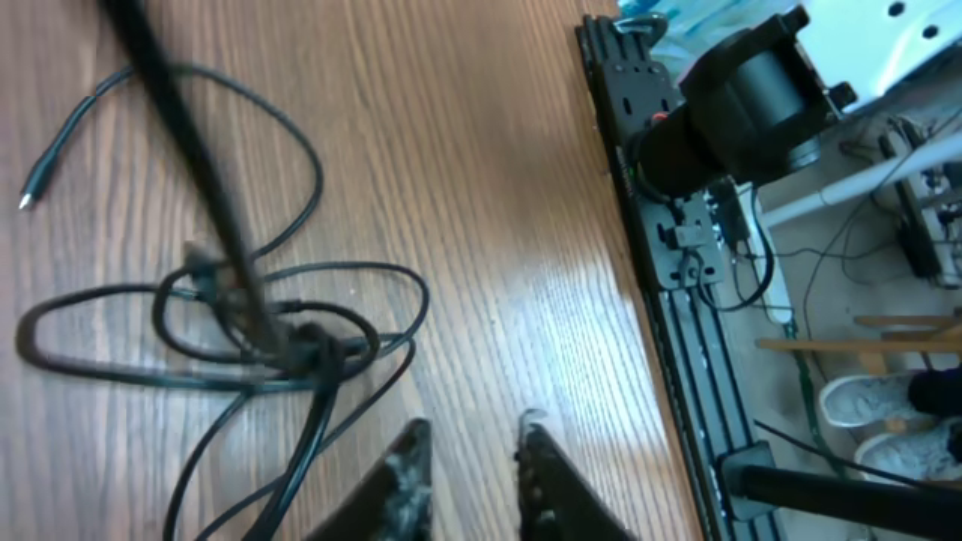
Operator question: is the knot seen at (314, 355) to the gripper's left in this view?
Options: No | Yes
Yes
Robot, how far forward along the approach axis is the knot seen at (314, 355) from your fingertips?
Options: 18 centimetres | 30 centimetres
18 centimetres
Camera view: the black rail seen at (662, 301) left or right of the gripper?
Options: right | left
right
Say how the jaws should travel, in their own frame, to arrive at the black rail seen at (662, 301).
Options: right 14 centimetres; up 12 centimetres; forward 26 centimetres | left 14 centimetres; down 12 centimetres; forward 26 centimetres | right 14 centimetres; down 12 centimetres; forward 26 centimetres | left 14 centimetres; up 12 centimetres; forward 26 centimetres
right 14 centimetres; down 12 centimetres; forward 26 centimetres
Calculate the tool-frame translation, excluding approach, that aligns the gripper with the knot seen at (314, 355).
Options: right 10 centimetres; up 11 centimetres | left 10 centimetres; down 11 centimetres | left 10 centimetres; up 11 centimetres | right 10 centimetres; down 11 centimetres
left 10 centimetres; down 11 centimetres
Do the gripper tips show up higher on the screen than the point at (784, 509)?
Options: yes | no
yes
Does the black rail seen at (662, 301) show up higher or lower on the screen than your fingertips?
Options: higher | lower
higher
